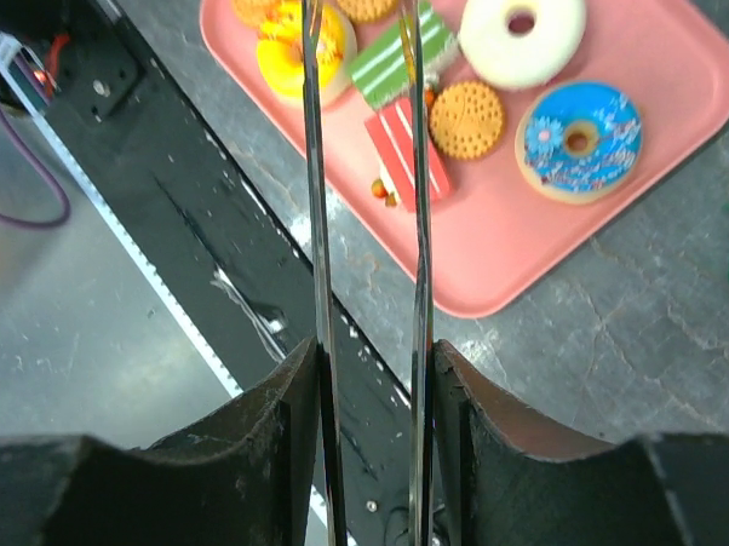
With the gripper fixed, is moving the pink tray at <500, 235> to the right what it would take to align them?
No
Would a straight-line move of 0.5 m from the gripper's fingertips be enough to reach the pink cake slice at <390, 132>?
Yes
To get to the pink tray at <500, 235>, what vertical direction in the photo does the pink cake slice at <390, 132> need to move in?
down
